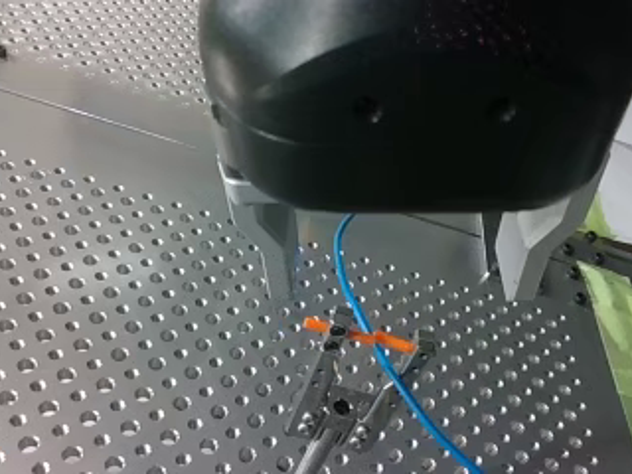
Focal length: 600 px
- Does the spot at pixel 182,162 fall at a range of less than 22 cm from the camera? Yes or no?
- No
